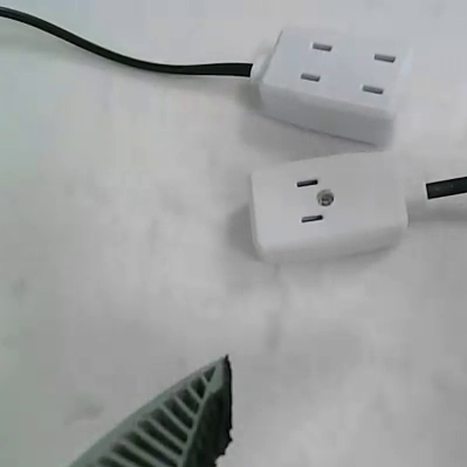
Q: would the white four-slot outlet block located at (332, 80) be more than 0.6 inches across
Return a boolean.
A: True
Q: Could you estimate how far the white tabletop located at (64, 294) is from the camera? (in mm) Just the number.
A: 178
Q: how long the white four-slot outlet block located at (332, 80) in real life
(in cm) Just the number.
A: 4.9
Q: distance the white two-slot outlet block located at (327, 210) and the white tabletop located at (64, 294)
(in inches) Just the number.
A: 3.6
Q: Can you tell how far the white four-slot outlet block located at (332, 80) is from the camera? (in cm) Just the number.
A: 16.4
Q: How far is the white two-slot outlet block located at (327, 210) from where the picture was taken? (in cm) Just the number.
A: 15.8
